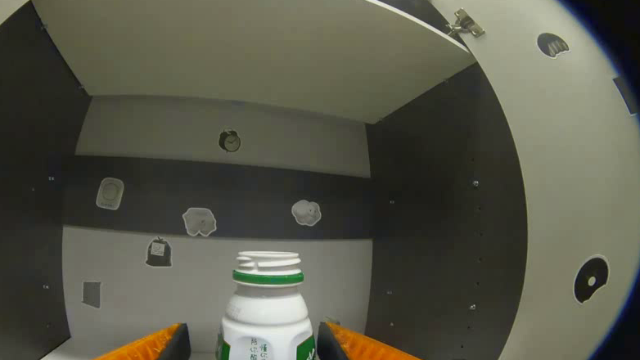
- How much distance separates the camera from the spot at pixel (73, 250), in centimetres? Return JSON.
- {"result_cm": 21.9}
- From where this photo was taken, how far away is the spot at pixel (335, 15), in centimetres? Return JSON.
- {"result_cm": 21.4}
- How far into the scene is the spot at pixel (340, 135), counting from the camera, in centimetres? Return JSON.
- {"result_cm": 44.0}
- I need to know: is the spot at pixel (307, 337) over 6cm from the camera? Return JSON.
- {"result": true}
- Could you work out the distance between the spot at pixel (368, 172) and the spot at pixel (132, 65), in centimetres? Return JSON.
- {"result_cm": 40.6}
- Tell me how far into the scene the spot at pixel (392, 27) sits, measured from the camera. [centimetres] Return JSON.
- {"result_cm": 22.6}
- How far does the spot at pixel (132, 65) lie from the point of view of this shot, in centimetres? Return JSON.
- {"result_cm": 23.8}
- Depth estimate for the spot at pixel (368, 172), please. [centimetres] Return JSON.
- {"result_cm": 45.3}
